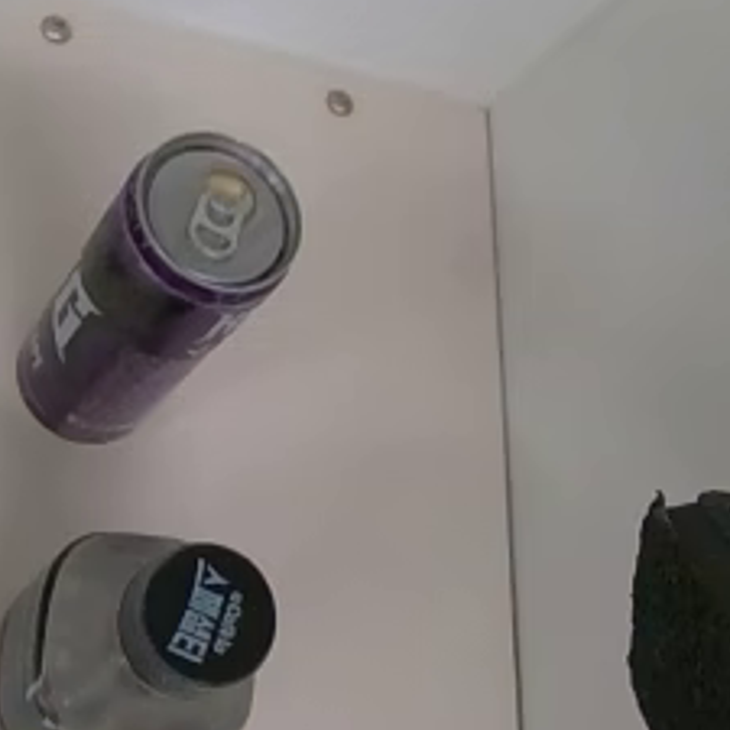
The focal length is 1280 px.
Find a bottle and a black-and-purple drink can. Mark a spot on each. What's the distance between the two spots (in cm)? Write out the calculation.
Bottle: pixel (118, 666), depth ≈ 35.0 cm
Black-and-purple drink can: pixel (199, 235), depth ≈ 38.9 cm
Gap across the image ≈ 12.6 cm
Depth gap = 38.9 - 35.0 = 3.9 cm
Distance = √(gap across the image² + depth gap²) = √(12.6² + 3.9²) = 13.2 cm
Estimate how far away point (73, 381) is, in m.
0.467
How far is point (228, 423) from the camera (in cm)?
54.4
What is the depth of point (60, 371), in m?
0.469
